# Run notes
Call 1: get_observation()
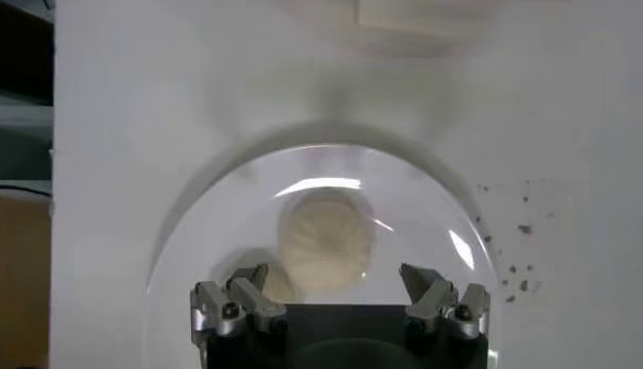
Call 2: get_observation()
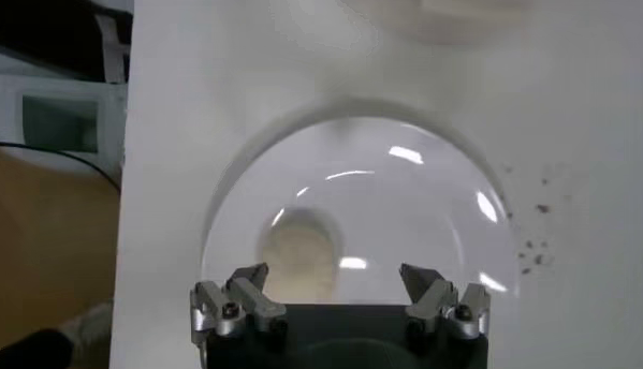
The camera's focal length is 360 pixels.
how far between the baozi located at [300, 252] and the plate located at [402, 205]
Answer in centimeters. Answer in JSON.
{"result_cm": 11.5}
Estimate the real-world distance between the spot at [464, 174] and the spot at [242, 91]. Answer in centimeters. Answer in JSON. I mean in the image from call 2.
{"result_cm": 24.0}
